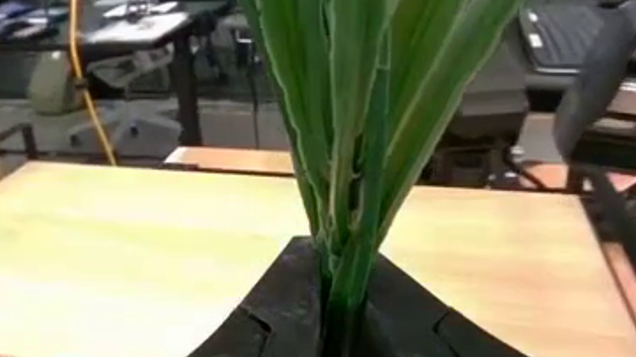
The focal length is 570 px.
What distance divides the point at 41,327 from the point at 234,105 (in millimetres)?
2857

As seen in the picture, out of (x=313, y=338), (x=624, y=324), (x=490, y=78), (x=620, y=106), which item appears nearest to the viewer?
(x=313, y=338)

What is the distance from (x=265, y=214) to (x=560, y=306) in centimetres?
16.8

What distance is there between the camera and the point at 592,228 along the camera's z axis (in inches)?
13.16

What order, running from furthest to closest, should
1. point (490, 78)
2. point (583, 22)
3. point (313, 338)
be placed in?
1. point (583, 22)
2. point (490, 78)
3. point (313, 338)

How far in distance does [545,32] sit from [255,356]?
1.04 m

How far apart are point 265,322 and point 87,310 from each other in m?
0.23

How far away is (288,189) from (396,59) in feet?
1.00

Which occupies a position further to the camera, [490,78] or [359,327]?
[490,78]

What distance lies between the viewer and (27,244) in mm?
326

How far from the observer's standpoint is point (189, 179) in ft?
1.31

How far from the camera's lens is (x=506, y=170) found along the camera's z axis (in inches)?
25.34

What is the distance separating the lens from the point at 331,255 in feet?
0.29

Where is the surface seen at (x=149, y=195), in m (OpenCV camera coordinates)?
(-0.115, 0.011, 0.379)

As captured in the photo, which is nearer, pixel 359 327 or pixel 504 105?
pixel 359 327

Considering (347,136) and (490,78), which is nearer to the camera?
(347,136)

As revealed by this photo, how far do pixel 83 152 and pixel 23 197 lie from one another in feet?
8.39

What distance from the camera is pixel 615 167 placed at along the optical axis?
0.678 ft

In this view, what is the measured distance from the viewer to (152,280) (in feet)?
0.97

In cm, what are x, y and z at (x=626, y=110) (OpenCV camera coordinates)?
(9.4, -2.1, 18.5)

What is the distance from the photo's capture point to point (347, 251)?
8.8 centimetres

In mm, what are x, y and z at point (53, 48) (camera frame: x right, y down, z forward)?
(-890, -437, 1828)

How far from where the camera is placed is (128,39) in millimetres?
1762
